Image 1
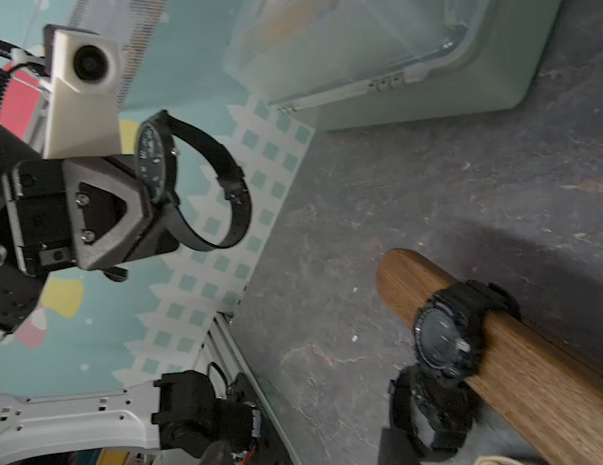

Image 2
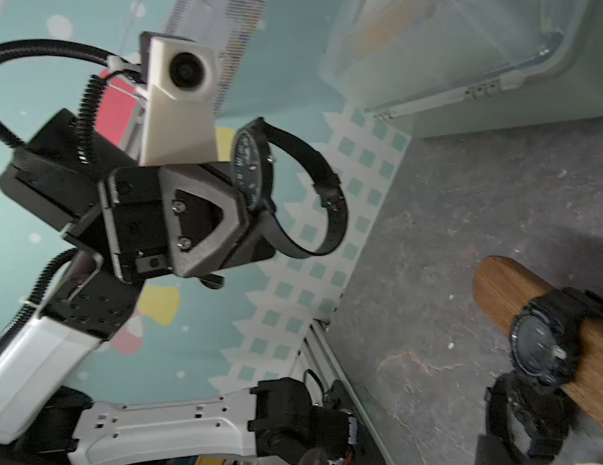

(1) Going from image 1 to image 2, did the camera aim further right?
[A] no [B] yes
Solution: [A]
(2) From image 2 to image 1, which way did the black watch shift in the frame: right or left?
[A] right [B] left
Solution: [B]
